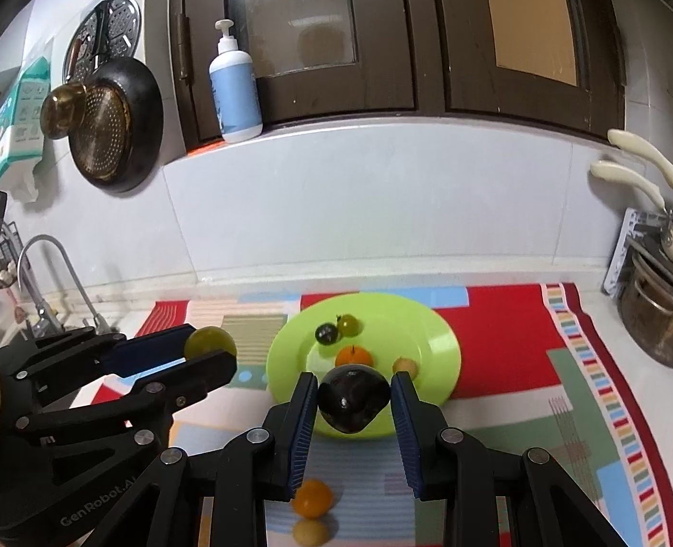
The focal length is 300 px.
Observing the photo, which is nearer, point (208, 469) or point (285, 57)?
point (208, 469)

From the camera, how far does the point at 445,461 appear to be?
0.062 metres

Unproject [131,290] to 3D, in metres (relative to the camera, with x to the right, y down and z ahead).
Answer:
(-0.407, 0.023, 0.481)

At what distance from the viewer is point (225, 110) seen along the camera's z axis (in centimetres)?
32.4

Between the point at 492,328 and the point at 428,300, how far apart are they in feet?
0.321

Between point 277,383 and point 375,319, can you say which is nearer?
point 277,383

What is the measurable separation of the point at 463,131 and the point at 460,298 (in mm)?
224

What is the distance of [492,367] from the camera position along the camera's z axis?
0.287 m

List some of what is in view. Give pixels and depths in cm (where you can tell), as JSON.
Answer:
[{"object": "orange fruit", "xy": [353, 355], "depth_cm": 28.7}, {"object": "dark plum", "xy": [353, 398], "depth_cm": 10.2}, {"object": "patterned mat", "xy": [516, 344], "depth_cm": 30.6}, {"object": "small pale fruit", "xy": [405, 365]}, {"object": "tap", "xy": [72, 272]}, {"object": "dark grape", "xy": [326, 332], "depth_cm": 34.1}]

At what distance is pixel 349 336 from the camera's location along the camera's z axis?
35.4 centimetres

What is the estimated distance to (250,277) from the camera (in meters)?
0.446

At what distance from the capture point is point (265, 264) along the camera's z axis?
434 mm

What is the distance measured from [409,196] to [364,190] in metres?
0.056

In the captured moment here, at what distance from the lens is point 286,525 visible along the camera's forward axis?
17.3cm

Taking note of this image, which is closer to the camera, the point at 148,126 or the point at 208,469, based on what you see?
the point at 208,469

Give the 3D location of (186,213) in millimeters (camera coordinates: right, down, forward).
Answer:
(-226, -94, 399)

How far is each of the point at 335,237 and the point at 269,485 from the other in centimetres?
35.7

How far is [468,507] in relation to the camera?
0.136ft
